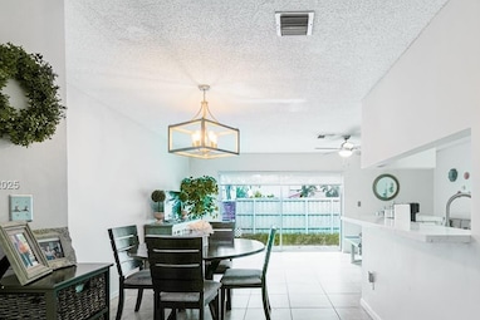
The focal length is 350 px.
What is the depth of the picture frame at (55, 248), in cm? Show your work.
Endpoints: (50, 228), (61, 268)
True span ≈ 19.9 cm
Span in pixels = √((61 − 50)² + (268 − 228)²) = 41 px
Depth = focal length × true span ÷ span in pixels = 350 × 19.9 ÷ 41 = 169.9 cm
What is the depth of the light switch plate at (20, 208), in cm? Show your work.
Endpoints: (20, 194), (20, 221)
True span ≈ 11.9 cm
Span in pixels = 221 − 194 = 27 px
Depth = focal length × true span ÷ span in pixels = 350 × 11.9 ÷ 27 = 154.3 cm
